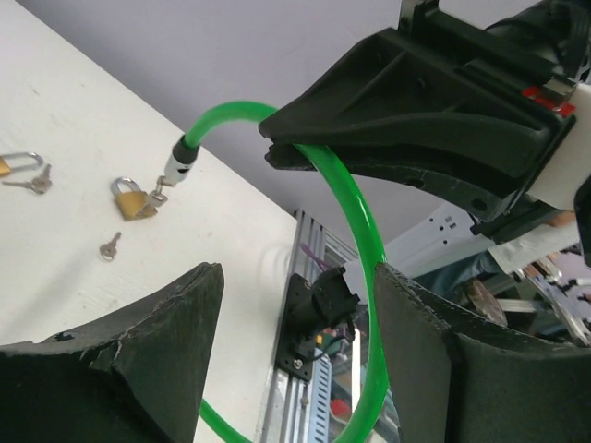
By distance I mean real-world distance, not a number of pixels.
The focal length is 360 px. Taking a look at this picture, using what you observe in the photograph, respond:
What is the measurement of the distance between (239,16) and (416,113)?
22.79 inches

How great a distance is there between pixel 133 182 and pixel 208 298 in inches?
19.07

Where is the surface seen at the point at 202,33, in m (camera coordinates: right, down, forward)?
(-0.169, -0.348, 0.653)

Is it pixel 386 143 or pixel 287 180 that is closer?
pixel 386 143

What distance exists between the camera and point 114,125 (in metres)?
0.599

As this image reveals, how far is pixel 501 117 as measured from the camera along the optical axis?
0.149 m

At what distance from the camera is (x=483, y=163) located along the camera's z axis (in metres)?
0.173

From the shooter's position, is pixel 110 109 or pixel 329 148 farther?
pixel 110 109

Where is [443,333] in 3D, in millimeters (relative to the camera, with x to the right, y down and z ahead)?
(31, 23, 76)

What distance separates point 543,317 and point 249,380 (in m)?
3.052

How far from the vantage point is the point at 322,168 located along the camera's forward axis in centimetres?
17.5

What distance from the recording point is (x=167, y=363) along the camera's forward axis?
89 mm

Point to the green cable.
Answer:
[355,203]

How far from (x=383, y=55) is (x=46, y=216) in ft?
1.433

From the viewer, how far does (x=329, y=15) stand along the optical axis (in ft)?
2.015

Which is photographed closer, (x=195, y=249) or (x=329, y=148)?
(x=329, y=148)

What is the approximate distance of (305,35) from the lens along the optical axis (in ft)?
2.096

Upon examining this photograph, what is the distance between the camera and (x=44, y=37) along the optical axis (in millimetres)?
607
